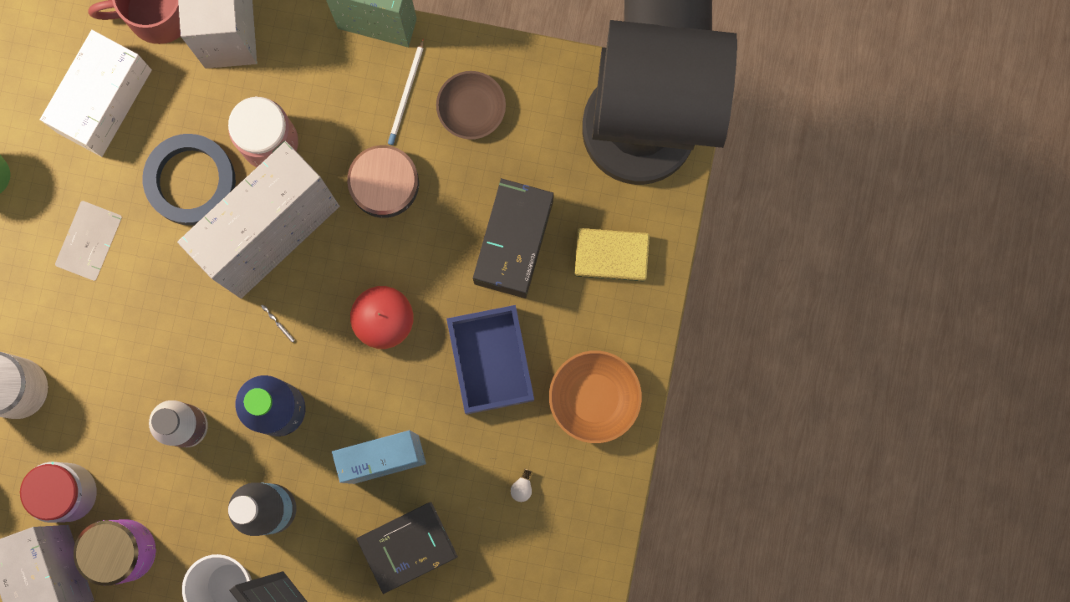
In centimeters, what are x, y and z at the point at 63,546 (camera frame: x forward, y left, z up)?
(220.8, 55.0, -28.6)

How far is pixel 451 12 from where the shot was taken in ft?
10.754

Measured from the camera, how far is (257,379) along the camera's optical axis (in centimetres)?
215.9

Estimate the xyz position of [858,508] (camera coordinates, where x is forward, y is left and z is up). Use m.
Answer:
(3.190, -0.544, -0.350)

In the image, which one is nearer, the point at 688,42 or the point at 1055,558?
the point at 688,42

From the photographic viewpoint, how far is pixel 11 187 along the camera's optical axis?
2313 mm

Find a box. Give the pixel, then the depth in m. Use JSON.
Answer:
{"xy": [96, 93], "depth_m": 2.241}

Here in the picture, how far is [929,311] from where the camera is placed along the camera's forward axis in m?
3.225

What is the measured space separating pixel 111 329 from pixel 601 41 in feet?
4.127

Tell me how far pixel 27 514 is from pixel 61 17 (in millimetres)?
609

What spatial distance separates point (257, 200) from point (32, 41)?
17.43 inches

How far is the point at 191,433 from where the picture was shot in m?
2.188

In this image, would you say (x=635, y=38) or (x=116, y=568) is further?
(x=116, y=568)

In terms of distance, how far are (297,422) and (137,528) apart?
0.727 ft

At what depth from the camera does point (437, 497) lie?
7.463ft

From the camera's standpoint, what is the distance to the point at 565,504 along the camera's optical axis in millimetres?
2274

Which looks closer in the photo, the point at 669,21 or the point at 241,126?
the point at 669,21

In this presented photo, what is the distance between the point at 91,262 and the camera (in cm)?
230.3
